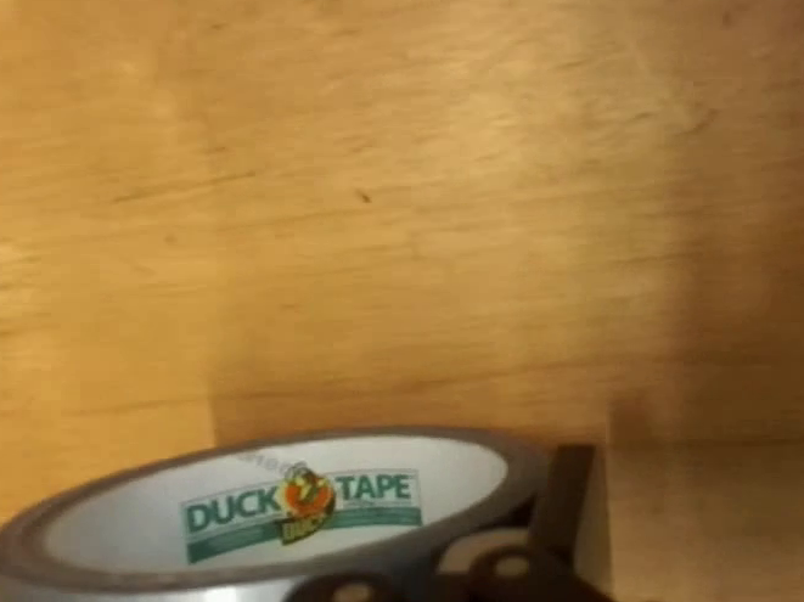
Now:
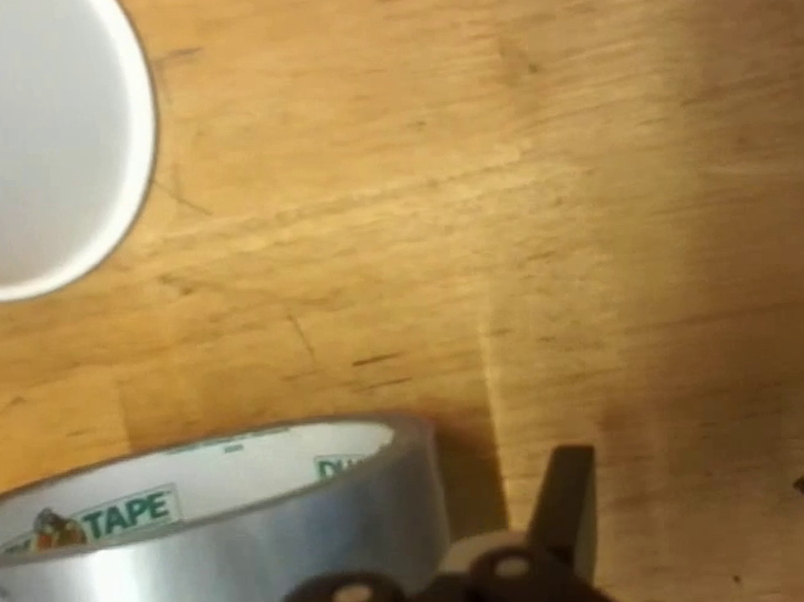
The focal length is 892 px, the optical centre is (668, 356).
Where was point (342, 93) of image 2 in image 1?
out of view
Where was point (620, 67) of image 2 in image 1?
[49, 158]
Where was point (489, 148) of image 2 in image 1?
out of view
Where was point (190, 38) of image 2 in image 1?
out of view
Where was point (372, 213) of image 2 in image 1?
out of view
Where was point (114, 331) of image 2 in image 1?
out of view
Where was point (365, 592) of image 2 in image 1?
on the gripper
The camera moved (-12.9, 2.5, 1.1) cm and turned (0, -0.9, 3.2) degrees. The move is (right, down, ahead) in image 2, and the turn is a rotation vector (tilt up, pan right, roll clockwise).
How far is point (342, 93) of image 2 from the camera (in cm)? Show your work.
Same point in image 1: out of view, so can't triangulate
Depth by eye ~ 19.8 cm
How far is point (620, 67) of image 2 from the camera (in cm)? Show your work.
Same point in image 1: (49, 158)
Lens distortion: small
With the camera's turn undone = (49, 158) rotated by (0, 0.9, -3.2) degrees = (60, 194)
Disparity in x = 60 - 620 = -560 px
Pixels from centre = 60 - 668 = -608 px
Depth = (focal length * move right - pixels from centre * move ahead) / disparity = (892 * (-12.9) - (-608) * 1.1) / (-560) = (-11506.8 - (-668.8)) / (-560) = -10838 / (-560) = 19.4 cm
